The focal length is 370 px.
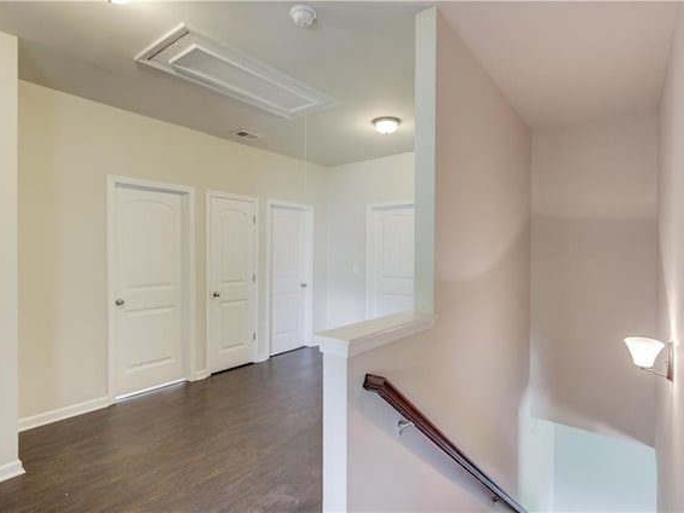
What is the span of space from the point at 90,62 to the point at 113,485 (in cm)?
272

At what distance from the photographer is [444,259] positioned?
2.04 meters

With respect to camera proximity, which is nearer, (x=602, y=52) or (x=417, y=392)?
(x=417, y=392)

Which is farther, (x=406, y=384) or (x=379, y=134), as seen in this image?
(x=379, y=134)

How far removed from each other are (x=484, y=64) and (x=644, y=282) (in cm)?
239

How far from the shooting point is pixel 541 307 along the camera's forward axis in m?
3.67

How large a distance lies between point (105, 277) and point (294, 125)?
2227 mm

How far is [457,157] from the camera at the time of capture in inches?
84.9

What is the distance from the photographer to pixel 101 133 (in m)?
3.32

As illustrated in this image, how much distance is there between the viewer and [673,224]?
2.00m

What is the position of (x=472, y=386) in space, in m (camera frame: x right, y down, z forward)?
(0.88, 0.87, 2.46)

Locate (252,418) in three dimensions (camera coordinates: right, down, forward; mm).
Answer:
(-741, 1346, 3124)

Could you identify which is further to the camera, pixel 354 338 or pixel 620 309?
pixel 620 309

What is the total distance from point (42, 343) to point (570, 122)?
4.94 meters

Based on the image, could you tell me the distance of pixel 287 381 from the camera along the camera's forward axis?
3968mm

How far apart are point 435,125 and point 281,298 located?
3605mm

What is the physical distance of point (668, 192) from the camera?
226cm

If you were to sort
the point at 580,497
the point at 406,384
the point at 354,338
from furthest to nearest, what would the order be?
the point at 580,497, the point at 406,384, the point at 354,338

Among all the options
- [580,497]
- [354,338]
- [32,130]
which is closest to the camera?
[354,338]

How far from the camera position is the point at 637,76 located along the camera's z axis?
2560 millimetres

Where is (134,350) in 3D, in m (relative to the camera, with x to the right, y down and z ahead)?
(-1.95, 0.89, 3.58)

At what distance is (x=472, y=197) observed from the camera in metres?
2.37

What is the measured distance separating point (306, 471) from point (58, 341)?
226cm
